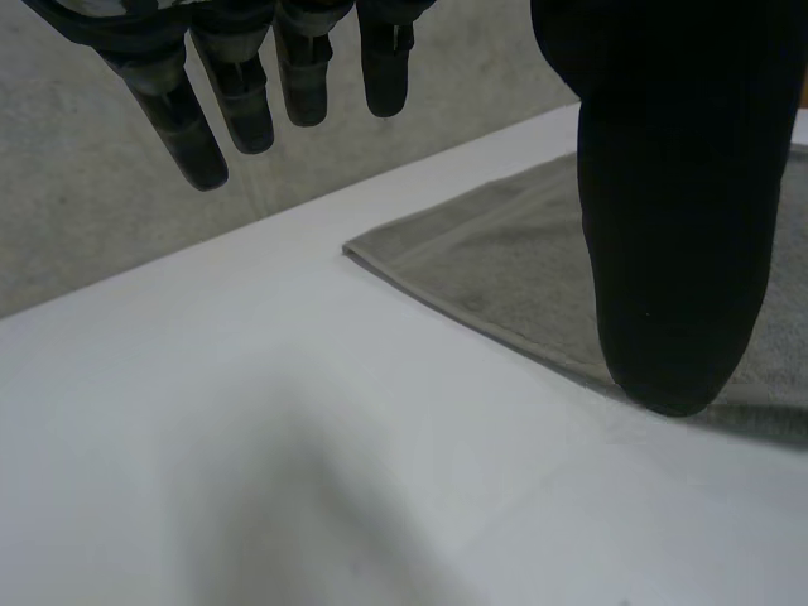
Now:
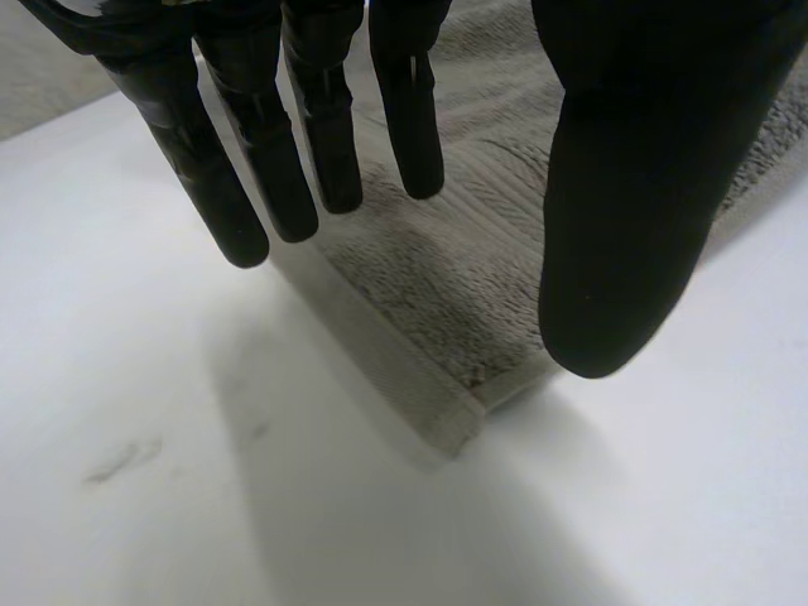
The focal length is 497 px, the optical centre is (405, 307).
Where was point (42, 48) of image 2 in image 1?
out of view
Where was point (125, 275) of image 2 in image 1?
out of view
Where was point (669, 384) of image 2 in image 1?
out of view
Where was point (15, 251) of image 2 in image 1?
out of view
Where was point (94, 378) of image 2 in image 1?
out of view
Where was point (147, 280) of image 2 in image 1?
out of view
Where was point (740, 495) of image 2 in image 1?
out of view
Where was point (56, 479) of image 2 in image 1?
out of view
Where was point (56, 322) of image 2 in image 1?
out of view
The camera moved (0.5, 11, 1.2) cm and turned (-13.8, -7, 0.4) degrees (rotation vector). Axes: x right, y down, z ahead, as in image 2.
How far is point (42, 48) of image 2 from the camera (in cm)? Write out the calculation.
In image 1: out of view, so can't triangulate
Depth: about 53.2 cm
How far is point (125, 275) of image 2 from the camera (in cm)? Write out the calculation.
In image 1: out of view, so can't triangulate
Depth: about 25.5 cm
